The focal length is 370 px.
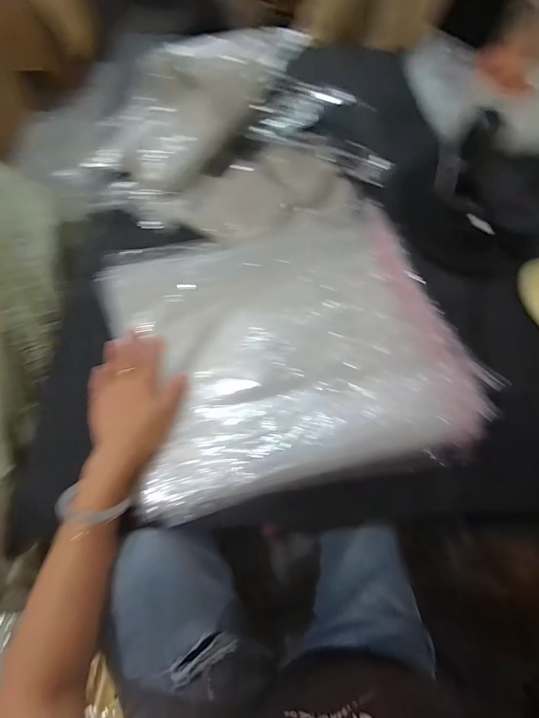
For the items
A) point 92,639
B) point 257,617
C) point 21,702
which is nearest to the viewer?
point 21,702

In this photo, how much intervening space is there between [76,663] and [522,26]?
141.9 centimetres

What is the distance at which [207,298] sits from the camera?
1.579ft

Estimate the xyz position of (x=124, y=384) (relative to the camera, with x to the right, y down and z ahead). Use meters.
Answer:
(-0.170, 0.030, 0.429)

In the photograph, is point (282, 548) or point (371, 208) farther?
point (282, 548)

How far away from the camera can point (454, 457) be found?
16.48 inches

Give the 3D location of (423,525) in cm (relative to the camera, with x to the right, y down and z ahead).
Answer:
(43.8, 47.4, 104.0)

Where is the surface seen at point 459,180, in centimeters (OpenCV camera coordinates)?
(31.2, -29.4, 59.9)

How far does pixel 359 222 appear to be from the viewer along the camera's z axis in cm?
51.9

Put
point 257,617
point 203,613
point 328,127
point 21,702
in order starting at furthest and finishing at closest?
1. point 257,617
2. point 328,127
3. point 203,613
4. point 21,702

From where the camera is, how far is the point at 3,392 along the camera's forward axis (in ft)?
1.499

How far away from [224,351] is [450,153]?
48.3cm

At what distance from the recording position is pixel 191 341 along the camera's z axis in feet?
1.514

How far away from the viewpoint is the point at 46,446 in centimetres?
47.4

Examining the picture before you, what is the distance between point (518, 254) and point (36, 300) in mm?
738

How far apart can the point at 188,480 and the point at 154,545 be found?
0.066 m

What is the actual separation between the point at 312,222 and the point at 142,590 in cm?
48.7

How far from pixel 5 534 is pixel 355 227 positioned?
1.957 feet

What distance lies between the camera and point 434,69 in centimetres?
78.3

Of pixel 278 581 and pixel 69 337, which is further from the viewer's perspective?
pixel 278 581

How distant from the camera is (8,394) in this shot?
458 millimetres

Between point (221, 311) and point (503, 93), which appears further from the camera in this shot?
point (503, 93)

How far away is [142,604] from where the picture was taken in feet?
1.139
